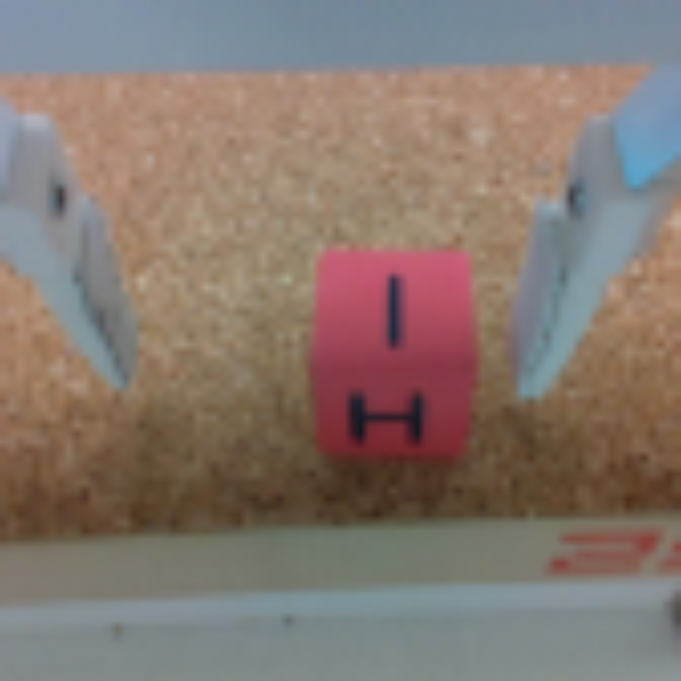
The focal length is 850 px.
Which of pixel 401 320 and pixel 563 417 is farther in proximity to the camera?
pixel 563 417

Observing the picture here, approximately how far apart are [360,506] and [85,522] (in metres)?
0.063

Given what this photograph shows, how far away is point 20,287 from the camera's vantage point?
9.32 inches

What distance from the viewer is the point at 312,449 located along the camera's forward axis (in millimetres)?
205

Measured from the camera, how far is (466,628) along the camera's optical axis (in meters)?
0.290

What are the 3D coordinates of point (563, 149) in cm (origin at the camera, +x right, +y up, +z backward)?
(6.7, 6.0, -26.6)

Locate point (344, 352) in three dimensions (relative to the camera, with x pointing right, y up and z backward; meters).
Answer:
(-0.001, -0.002, -0.179)

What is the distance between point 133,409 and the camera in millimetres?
213

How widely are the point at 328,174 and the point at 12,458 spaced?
0.122 meters

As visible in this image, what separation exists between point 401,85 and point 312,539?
0.162m

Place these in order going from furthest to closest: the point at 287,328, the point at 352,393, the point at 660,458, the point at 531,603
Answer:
the point at 531,603 > the point at 287,328 > the point at 660,458 > the point at 352,393

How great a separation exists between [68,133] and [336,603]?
0.175 metres

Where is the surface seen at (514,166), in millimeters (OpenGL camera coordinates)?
(51, 54, -262)

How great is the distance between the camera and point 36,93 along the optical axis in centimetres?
28.8

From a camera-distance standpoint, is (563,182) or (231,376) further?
(563,182)

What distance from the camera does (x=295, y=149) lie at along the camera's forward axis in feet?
0.881

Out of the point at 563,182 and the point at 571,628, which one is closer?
the point at 563,182

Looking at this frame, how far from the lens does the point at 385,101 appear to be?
0.925ft

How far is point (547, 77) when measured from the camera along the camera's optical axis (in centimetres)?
28.8

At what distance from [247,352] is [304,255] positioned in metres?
0.036

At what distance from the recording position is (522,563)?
0.214m

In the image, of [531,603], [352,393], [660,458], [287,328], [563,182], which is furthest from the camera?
[531,603]

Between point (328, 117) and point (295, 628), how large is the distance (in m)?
0.171
